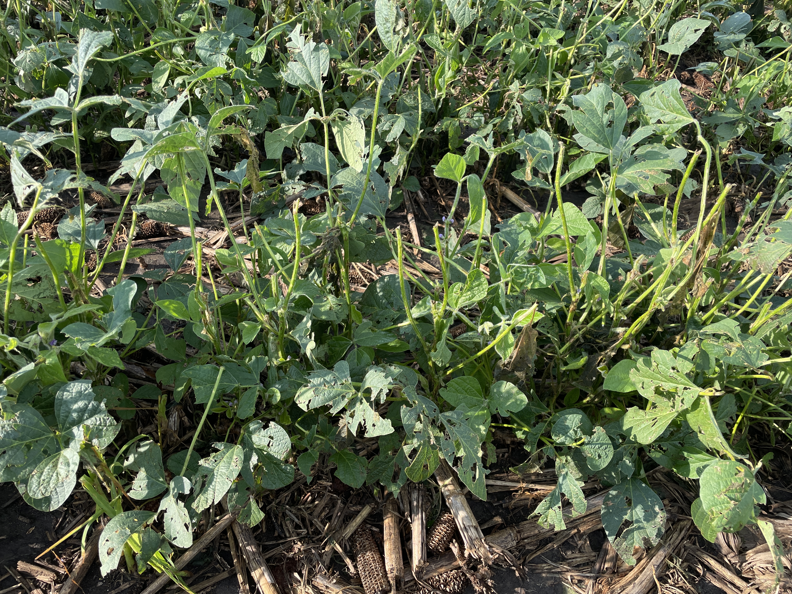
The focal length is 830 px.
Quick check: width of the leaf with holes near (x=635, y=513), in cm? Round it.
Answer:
Approximately 6 centimeters.
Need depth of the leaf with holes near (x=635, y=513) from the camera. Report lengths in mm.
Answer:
Depth: 739 millimeters.
